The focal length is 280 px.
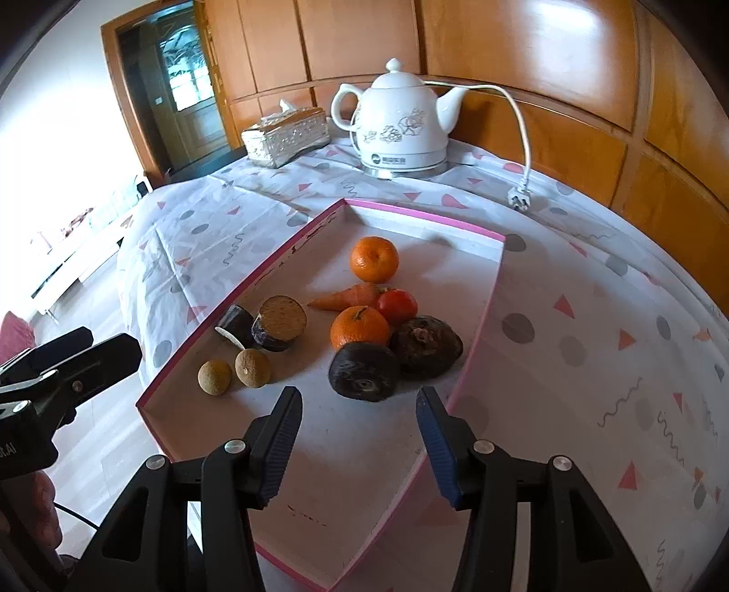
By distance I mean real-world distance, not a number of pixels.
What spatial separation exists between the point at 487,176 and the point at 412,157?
0.130m

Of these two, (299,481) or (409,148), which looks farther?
(409,148)

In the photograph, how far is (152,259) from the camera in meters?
0.347

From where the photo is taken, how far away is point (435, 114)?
31.7 centimetres

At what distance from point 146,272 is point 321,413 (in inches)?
14.13

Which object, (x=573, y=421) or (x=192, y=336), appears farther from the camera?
(x=192, y=336)

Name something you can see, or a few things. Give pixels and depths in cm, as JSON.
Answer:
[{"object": "small red fruit", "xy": [397, 306], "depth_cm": 19.7}, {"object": "white kettle", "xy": [397, 128], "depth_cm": 32.8}, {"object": "pink-rimmed tray", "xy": [255, 283], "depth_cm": 23.7}, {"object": "silver tissue box", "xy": [287, 137], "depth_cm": 48.3}, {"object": "carrot", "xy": [346, 296], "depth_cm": 21.9}]

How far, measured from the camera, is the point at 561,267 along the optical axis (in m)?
0.236

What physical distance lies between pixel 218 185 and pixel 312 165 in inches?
8.79

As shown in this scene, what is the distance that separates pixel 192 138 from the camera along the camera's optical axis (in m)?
2.847

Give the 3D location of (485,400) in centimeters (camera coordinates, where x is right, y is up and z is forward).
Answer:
(8.5, -5.5, 17.0)

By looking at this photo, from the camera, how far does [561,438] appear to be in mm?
143

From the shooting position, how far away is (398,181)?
14.92 inches

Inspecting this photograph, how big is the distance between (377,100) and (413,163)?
0.373ft

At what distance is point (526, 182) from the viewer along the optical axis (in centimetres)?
27.9

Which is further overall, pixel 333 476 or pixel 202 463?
pixel 333 476

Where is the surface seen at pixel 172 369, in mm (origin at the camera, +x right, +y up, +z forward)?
(-146, -41, 183)

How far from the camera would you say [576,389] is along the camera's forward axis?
16.2cm
